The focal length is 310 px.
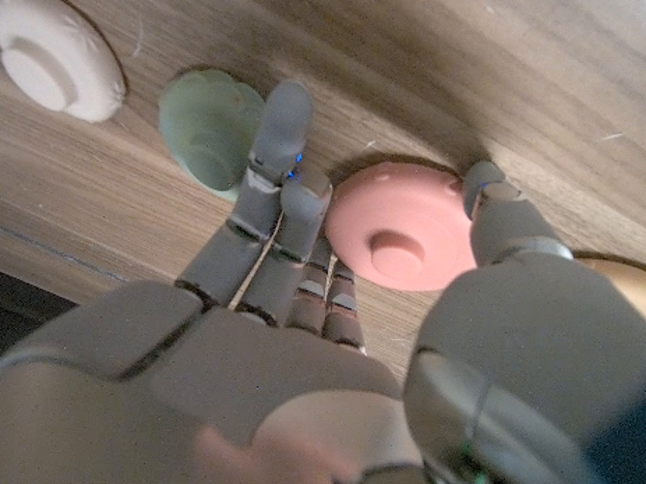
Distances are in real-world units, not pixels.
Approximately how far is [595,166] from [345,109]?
0.100m

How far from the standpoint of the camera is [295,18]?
0.115 meters

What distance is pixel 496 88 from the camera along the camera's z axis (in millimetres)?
111

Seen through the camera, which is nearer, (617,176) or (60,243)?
(617,176)

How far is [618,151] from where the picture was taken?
11.2 centimetres

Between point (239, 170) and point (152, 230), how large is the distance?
16.7cm

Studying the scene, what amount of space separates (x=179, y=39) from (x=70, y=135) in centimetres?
12.7

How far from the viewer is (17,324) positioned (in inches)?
22.06

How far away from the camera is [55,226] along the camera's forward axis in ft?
1.097

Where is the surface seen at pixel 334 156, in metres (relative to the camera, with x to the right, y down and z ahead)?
(0.006, -0.038, 0.154)

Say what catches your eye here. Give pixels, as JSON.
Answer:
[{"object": "pink ring", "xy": [389, 230]}]

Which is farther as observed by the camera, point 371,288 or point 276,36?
point 371,288

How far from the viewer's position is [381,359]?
0.336 metres

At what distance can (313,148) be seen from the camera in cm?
15.4

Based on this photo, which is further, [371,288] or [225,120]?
[371,288]

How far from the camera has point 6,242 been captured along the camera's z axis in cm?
42.3

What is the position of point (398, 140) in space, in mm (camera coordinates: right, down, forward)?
(33, -41, 137)
